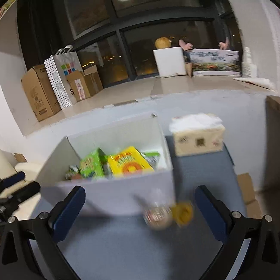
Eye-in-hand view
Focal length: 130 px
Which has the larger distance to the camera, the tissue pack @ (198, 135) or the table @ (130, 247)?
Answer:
The tissue pack.
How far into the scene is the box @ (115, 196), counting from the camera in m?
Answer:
0.195 m.
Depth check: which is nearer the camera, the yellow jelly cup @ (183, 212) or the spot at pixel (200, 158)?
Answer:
The yellow jelly cup @ (183, 212).
